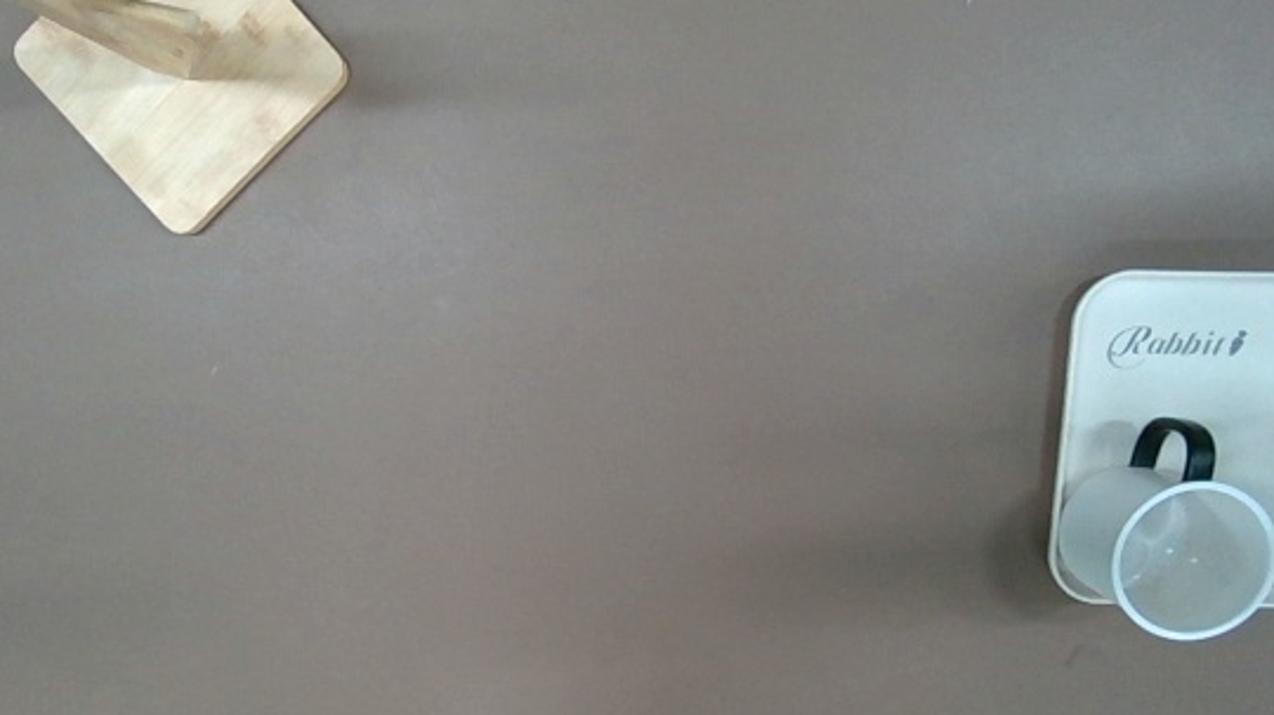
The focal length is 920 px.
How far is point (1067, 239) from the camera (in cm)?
58.8
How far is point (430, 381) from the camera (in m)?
0.621
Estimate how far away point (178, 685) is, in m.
0.666
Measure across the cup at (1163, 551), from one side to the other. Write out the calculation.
Physical size: about 9.3 cm
Edge pixels: (1111, 598), (1232, 490)
Size in pixels = sqrt((1232 - 1111)^2 + (598 - 490)^2) = 162 px
